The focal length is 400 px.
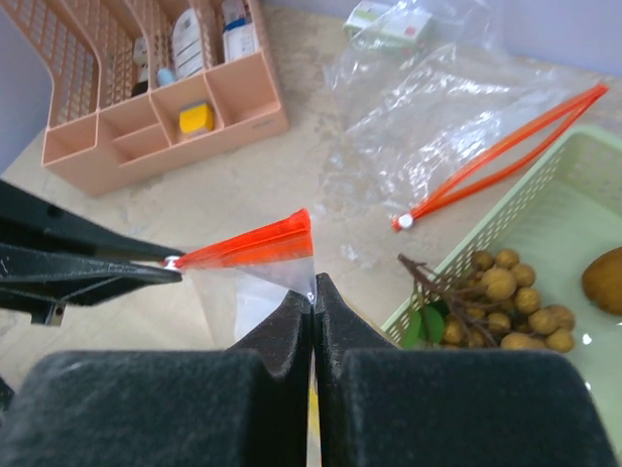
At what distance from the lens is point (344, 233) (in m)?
0.474

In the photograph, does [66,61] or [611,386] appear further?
[66,61]

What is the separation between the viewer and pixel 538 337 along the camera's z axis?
328mm

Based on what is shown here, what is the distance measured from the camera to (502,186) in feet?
1.469

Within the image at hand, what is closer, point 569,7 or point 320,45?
point 569,7

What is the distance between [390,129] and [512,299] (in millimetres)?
273

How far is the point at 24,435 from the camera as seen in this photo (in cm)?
3.1

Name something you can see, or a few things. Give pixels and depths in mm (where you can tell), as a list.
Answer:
- green basket (461, 258): 359 mm
- orange strip (254, 243)

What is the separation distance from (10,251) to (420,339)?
0.958 feet

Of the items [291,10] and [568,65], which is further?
[291,10]

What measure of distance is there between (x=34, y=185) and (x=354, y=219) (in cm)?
54.0

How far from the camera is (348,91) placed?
54.7 cm

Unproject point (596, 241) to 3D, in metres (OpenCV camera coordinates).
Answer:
(0.289, 0.008, 0.393)

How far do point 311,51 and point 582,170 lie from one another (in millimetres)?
417

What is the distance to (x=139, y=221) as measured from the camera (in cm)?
56.3

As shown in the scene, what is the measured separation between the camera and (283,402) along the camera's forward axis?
0.048m

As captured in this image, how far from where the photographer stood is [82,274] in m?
0.236

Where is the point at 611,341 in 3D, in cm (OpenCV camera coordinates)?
(27.7, 9.9, 35.5)
